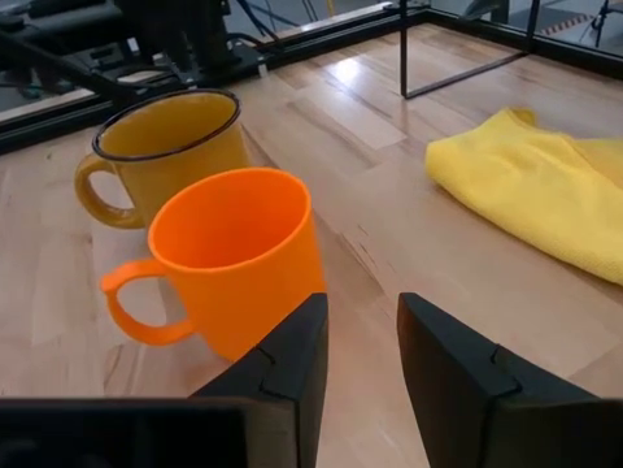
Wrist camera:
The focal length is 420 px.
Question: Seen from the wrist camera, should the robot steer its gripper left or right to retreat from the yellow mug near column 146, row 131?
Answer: right

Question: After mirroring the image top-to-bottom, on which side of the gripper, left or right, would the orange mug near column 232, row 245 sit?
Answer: left

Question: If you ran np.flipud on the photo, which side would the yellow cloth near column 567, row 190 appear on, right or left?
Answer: right

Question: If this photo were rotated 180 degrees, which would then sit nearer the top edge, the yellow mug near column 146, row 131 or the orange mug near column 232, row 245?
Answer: the orange mug

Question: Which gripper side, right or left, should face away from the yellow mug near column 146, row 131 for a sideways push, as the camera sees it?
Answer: right

